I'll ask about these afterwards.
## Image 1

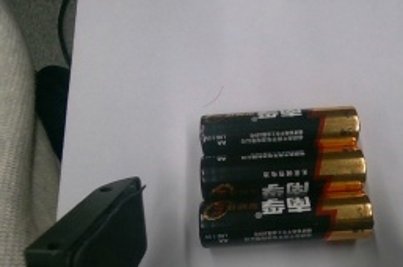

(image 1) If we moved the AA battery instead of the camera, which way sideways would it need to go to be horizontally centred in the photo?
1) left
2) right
1
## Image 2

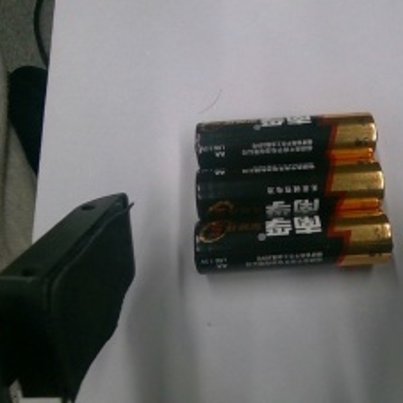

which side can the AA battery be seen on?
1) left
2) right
2
